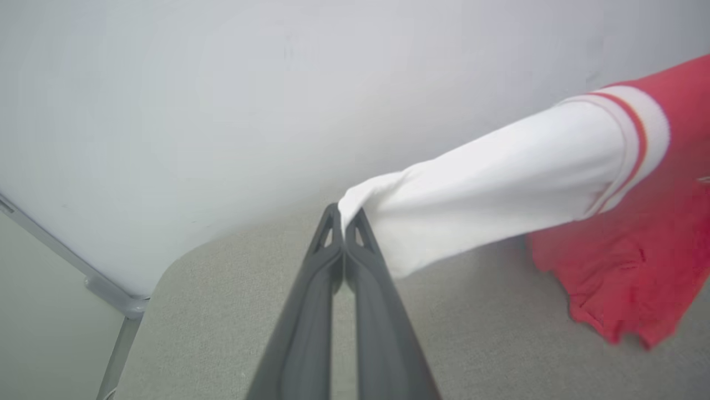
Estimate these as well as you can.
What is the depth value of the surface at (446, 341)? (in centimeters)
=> I'd estimate 30.6 cm.
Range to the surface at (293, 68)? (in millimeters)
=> 543 mm or so.
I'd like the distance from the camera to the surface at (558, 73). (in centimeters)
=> Maybe 66.5 cm.
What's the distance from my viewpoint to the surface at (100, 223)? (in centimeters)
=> Estimated at 65.6 cm.
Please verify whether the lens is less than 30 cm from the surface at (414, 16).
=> no
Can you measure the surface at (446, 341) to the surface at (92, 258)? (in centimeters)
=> Around 91.9 cm.
